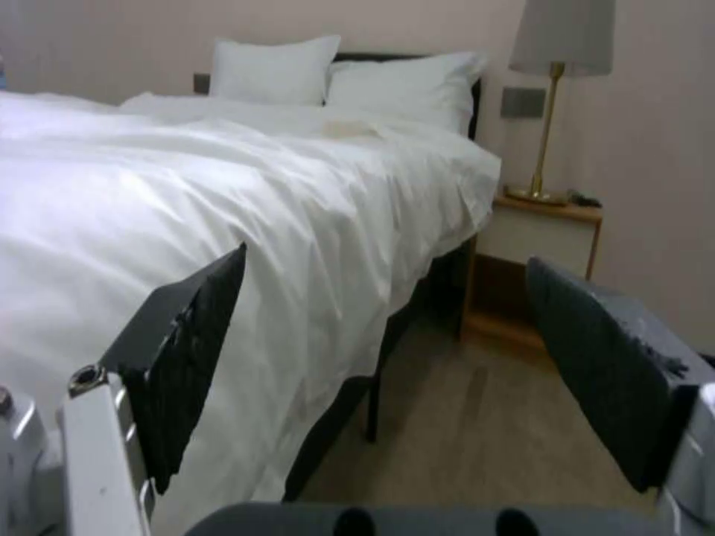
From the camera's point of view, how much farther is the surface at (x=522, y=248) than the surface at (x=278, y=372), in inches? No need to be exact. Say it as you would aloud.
Thirty-eight inches
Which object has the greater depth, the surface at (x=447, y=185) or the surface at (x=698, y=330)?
The surface at (x=698, y=330)
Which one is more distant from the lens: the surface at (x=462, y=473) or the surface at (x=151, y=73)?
The surface at (x=151, y=73)
